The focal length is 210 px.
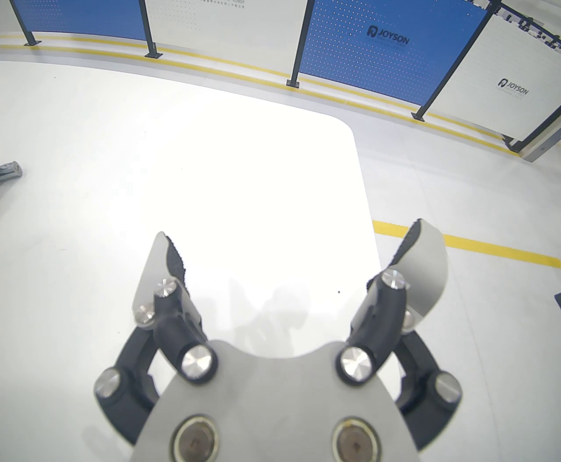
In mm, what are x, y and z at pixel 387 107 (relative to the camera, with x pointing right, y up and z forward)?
(1192, 1281, 2278)

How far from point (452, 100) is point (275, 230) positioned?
2.92 meters

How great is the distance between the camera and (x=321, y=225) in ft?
0.90

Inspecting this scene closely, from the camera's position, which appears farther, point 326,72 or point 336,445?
point 326,72

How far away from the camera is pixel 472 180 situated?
175.7 cm

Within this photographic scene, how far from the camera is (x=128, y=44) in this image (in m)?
2.09

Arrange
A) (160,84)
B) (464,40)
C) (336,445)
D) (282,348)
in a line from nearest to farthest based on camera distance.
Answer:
(336,445)
(282,348)
(160,84)
(464,40)

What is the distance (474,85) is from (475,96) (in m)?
0.13

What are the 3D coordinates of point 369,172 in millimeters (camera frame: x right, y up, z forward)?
(672, 376, 1570)

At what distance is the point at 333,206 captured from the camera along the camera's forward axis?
29.6 centimetres

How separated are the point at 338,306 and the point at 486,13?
280.2cm

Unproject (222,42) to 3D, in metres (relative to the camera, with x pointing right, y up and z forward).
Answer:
(-0.567, 1.776, 1.978)

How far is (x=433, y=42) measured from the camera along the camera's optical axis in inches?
68.85

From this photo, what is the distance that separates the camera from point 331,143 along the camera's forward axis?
0.38m

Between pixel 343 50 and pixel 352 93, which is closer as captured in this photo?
pixel 343 50

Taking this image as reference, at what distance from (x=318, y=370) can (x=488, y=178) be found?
2.67 metres

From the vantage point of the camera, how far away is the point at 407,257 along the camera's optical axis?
8.8cm

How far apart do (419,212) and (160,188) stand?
160.3cm

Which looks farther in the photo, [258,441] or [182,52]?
[182,52]

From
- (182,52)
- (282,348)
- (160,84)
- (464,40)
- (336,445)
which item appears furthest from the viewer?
(182,52)

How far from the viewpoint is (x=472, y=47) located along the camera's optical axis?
5.595 feet

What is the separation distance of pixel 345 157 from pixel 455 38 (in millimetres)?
2499

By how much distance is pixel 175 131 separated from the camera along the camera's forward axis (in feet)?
1.04
